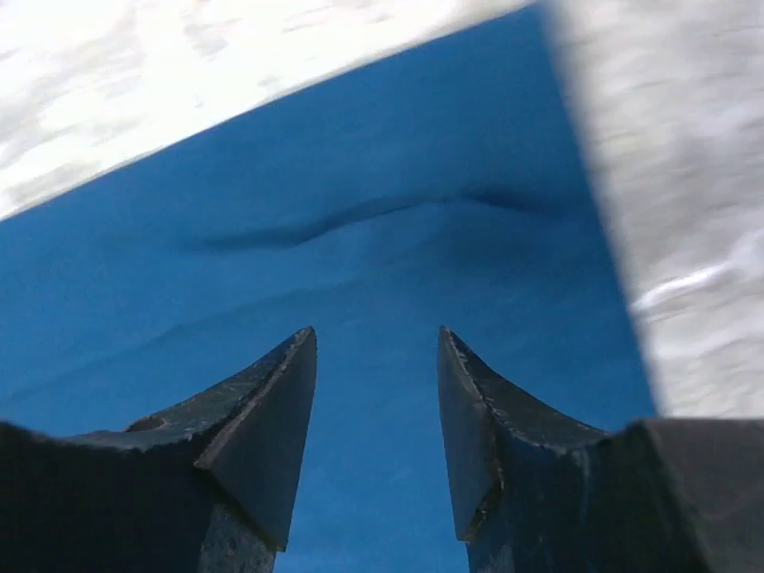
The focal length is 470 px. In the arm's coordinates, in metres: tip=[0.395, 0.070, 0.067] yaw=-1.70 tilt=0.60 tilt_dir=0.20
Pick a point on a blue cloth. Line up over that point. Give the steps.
Blue cloth: at (407, 197)
Going straight down, the gripper lands at: (407, 290)
Error right in the picture ≈ 0.000 m
Error up in the picture ≈ 0.038 m
Picture right, in the arm's axes = (cos(yaw), sin(yaw)) = (cos(-1.70), sin(-1.70)) = (-0.129, -0.992)
Picture up, in the arm's axes = (-sin(yaw), cos(yaw)) = (0.992, -0.129)
Move = error right × picture right + error up × picture up = 0.000 × (-0.129, -0.992) + 0.038 × (0.992, -0.129) = (0.038, -0.005) m
Target = tip + move = (0.395, 0.070) + (0.038, -0.005) = (0.433, 0.065) m
Length of the move = √(0.038² + (-0.005)²) = 0.038 m
Already lined up (within 0.02 m)? 0.038 ≥ 0.02, so no
